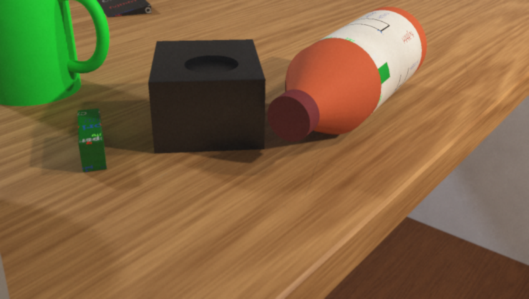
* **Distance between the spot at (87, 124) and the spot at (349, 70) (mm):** 173
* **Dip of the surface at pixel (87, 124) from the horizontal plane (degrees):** 0
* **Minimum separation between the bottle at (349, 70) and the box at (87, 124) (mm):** 102
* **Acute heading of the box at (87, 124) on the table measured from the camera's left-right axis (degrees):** 73
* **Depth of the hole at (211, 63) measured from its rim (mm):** 4
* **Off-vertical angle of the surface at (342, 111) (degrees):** 6
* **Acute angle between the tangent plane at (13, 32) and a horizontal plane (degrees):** 90
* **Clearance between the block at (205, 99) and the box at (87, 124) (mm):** 31
